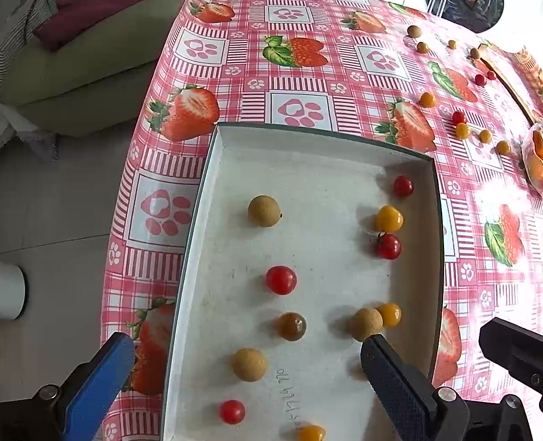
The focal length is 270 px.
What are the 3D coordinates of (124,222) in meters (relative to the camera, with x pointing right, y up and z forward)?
(-0.122, 0.001, 0.206)

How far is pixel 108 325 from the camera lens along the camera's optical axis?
172 millimetres

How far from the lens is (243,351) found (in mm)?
185

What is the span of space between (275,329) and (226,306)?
0.05 metres

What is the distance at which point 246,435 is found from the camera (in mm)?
177

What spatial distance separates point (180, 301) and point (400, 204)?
21.8 centimetres

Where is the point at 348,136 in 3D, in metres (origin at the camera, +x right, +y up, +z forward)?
(0.071, 0.078, 0.235)

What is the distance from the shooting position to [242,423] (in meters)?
0.18

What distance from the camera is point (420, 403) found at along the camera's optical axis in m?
0.06

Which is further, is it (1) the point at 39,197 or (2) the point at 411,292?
(1) the point at 39,197

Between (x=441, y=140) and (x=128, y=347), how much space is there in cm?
36.5

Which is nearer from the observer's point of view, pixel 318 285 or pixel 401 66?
pixel 318 285

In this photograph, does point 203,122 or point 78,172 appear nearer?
point 203,122

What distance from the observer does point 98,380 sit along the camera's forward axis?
0.06m

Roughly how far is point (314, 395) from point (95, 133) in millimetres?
1221

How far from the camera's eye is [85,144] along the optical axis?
94.4 cm

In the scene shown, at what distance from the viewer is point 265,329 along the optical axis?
8.21 inches
